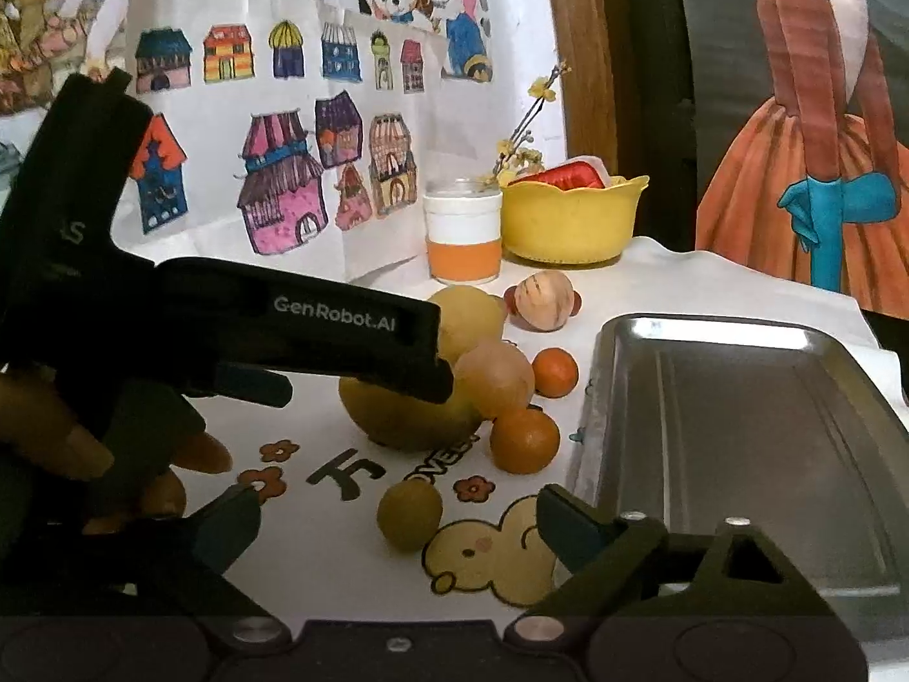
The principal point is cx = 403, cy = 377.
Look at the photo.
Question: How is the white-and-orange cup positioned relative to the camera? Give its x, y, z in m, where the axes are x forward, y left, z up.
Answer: (0.458, -0.064, 0.163)

